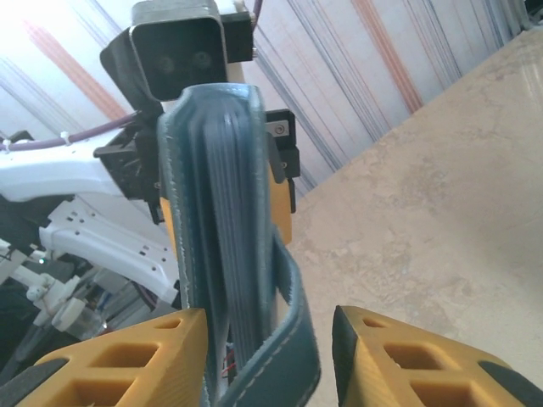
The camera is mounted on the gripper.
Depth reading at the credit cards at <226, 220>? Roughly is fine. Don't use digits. eighty millimetres
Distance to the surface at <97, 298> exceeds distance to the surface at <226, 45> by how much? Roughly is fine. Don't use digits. eight hundred thirty millimetres
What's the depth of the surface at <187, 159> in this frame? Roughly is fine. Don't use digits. seventy-four millimetres
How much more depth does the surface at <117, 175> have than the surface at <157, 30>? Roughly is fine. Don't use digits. one hundred sixty-five millimetres
